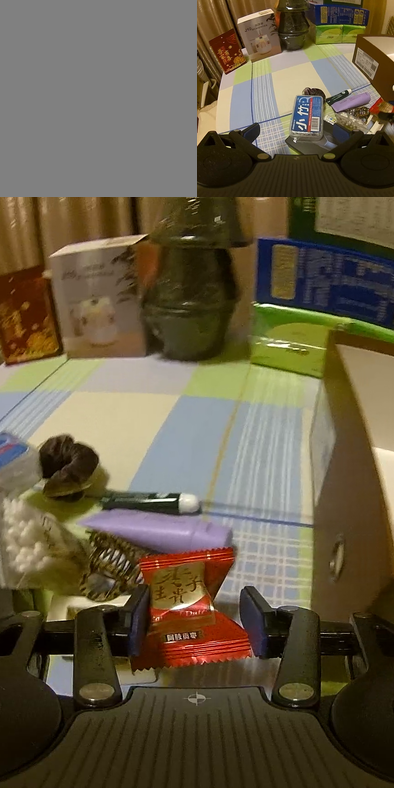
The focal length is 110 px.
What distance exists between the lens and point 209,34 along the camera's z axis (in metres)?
0.881

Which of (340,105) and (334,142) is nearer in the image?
(334,142)

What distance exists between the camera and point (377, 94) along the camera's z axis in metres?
0.284

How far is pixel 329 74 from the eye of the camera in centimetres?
34.7

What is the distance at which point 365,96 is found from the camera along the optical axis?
25.3 cm

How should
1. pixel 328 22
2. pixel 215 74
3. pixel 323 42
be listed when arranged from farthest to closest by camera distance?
1. pixel 215 74
2. pixel 323 42
3. pixel 328 22

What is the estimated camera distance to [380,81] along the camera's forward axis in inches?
10.30

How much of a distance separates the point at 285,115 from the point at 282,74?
150mm

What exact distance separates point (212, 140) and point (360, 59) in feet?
1.359

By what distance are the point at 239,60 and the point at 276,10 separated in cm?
24.5

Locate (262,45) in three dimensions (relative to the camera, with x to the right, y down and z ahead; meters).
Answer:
(-0.127, -0.203, 0.386)

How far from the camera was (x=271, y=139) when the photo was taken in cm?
24.4

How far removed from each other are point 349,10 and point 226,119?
2.007ft

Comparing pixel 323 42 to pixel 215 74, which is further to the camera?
pixel 215 74

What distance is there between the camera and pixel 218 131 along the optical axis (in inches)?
10.30

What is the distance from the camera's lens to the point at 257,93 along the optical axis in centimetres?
32.8

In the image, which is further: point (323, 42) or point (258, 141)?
point (323, 42)

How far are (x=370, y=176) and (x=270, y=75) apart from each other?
0.376 metres

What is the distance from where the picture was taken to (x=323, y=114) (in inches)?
7.64

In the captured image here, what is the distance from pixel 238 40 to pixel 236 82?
0.159 meters

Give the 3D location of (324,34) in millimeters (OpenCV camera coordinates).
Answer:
(125, -273, 415)

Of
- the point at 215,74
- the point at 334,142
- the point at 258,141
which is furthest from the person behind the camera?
the point at 215,74

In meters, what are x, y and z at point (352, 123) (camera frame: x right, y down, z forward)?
(0.100, 0.044, 0.178)
